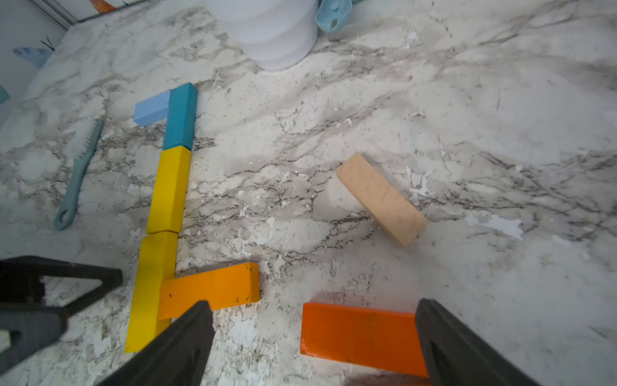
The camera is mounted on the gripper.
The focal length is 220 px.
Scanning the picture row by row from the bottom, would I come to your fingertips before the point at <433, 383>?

No

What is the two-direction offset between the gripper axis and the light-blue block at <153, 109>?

Left by 21.0 cm, up by 5.1 cm

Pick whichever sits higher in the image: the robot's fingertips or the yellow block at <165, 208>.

The yellow block at <165, 208>

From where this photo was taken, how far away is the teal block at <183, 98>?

About 27.3 cm

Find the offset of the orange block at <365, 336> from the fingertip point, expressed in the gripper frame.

Right by 3.4 cm, down by 4.9 cm, forward by 2.1 cm

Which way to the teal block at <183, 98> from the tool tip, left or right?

Left

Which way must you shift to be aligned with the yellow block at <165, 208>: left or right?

Left

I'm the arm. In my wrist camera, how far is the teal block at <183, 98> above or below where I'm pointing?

Up by 6.4 cm

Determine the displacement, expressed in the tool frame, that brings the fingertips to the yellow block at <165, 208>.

Left by 14.8 cm, down by 2.4 cm, forward by 12.5 cm

